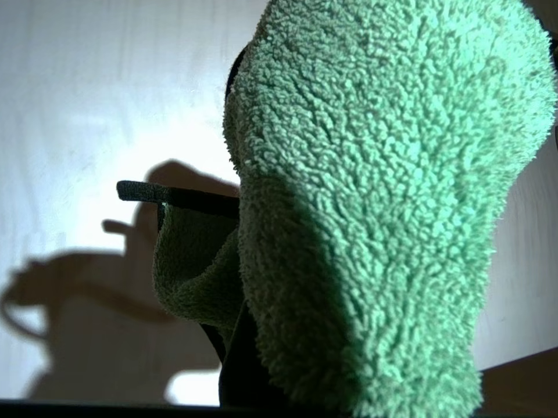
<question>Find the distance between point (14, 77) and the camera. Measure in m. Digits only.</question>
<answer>0.303</answer>
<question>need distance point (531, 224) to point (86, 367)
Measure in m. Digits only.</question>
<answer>0.565</answer>
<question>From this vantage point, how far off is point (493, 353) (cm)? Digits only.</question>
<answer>47.6</answer>
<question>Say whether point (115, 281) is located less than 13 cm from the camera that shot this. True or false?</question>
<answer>false</answer>
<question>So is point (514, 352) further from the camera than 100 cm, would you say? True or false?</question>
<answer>false</answer>
